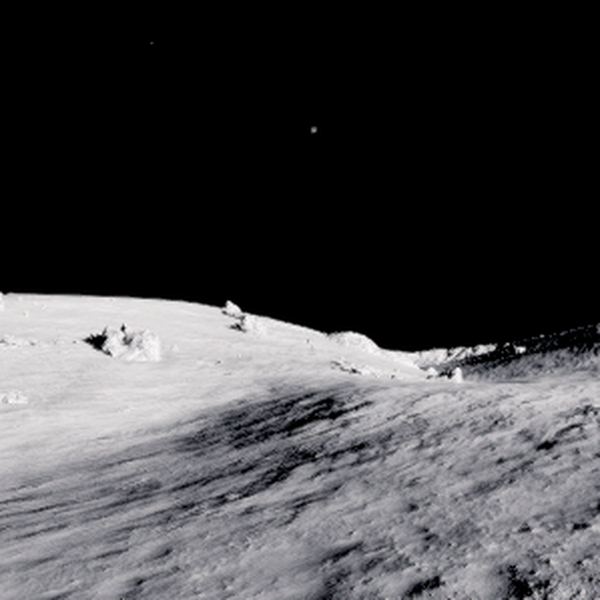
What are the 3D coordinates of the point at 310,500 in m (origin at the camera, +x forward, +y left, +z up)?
(12.28, -0.21, -4.03)

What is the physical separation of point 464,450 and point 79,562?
897 cm

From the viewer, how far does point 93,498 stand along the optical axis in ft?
53.5

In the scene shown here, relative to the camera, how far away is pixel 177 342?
2790 inches

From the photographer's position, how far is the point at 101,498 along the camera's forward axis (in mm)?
16125

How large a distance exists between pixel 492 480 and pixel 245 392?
118ft

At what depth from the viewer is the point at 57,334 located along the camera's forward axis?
64717 millimetres

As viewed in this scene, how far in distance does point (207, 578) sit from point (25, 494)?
12.5 m

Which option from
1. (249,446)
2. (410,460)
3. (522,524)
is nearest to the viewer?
(522,524)

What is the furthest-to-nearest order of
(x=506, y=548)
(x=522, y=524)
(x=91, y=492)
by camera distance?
1. (x=91, y=492)
2. (x=522, y=524)
3. (x=506, y=548)

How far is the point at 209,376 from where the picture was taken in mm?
54635

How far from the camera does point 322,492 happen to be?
12.9 metres

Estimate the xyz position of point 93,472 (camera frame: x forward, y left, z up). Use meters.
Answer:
(22.12, 7.14, -6.17)

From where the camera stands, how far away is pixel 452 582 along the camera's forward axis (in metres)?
6.87

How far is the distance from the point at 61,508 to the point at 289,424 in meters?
12.3

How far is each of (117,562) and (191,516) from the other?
9.20 ft

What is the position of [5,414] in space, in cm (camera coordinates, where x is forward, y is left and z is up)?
(3863, 1756, -718)

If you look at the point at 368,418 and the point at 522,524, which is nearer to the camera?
the point at 522,524

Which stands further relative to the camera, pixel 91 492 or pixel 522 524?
pixel 91 492

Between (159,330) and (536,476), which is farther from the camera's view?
(159,330)

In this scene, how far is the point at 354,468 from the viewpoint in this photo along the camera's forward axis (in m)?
14.9

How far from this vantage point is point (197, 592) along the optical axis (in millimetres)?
7851

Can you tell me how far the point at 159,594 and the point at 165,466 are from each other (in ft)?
43.7
